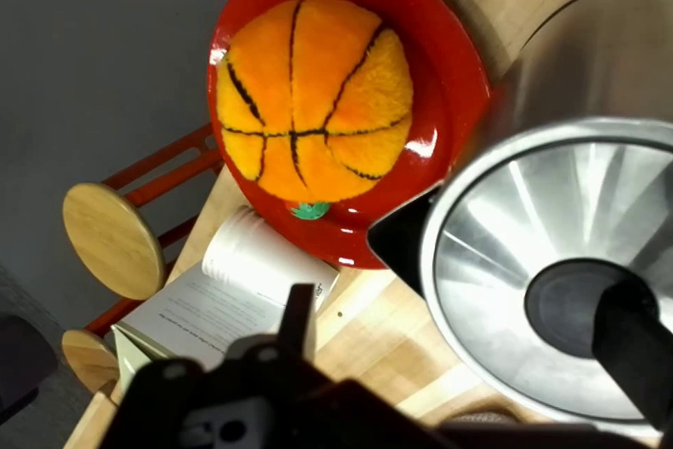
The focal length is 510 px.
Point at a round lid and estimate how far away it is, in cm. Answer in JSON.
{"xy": [588, 215], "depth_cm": 15.6}
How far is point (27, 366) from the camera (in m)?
3.491
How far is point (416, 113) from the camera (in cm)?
38.2
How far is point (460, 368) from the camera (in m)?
0.512
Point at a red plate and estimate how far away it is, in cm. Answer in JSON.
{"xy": [450, 84], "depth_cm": 35.6}
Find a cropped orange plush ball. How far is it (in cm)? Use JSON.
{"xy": [315, 80], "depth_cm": 31.5}
